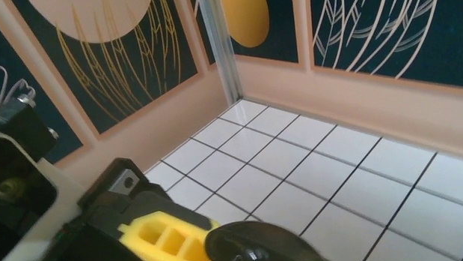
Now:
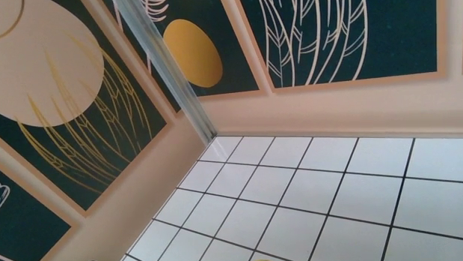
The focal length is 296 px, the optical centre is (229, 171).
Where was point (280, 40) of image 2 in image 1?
[336, 16]
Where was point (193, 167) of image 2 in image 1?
[211, 123]
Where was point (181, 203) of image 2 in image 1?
[191, 153]
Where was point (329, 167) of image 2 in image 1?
[344, 158]
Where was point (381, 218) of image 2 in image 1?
[378, 218]
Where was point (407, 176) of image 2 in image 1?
[416, 186]
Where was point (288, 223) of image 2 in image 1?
[288, 199]
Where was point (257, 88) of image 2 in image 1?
[297, 61]
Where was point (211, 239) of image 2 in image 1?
[211, 193]
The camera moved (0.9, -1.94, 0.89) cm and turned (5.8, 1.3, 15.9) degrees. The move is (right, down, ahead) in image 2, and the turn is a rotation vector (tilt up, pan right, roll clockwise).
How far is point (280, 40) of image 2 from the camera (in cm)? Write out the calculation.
Match in image 1: (336, 16)
Lens distortion: small
Without the rotation = (336, 16) rotated by (-5.8, -1.3, -15.9) degrees = (284, 32)
Disparity in y = 32 - 40 = -8 px, too small to triangulate
Depth by eye ~ 57.7 cm
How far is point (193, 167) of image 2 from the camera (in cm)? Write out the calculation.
Match in image 1: (211, 123)
Lens distortion: small
Without the rotation = (211, 123) rotated by (-5.8, -1.3, -15.9) degrees = (196, 161)
Disparity in y = 161 - 167 = -6 px, too small to triangulate
Depth by eye ~ 80.5 cm
